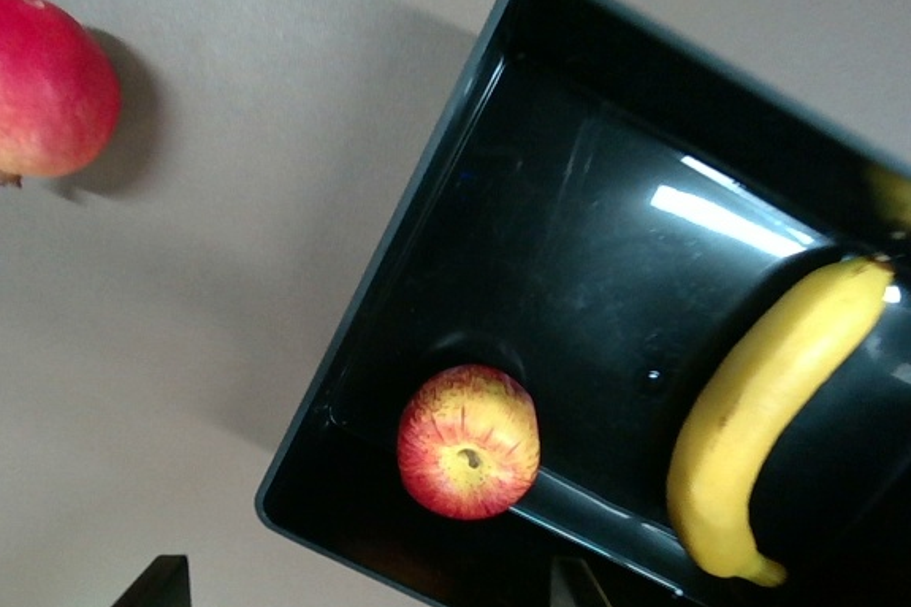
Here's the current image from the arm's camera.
[request] If this photo is mirrored horizontally, which side of the banana will the apple be on, left or right? Return JSON.
[reply] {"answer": "right"}
[request] If the frame stays fixed, which way must the picture move to put the banana in the centre, right or left? Return JSON.
[reply] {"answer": "left"}
